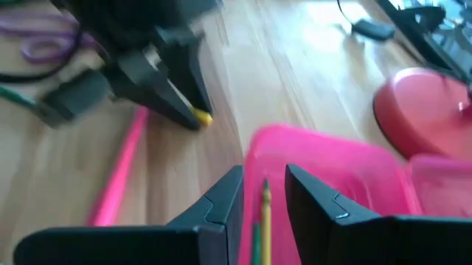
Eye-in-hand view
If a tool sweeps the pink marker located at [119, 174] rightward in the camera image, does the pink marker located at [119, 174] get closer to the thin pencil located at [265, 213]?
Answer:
yes
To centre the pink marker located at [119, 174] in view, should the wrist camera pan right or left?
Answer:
left
